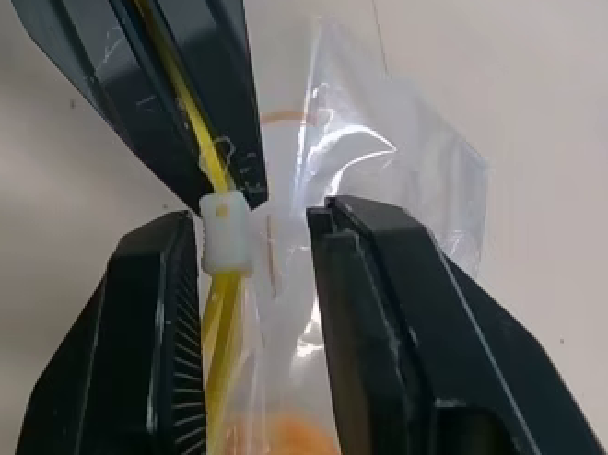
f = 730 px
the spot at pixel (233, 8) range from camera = 112 mm
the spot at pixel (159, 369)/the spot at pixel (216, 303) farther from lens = the spot at pixel (216, 303)
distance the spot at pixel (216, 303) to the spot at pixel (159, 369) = 36 mm
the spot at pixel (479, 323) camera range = 71 mm
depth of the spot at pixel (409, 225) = 81 mm
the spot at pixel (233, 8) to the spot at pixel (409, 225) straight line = 51 mm
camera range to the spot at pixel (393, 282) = 73 mm
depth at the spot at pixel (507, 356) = 69 mm
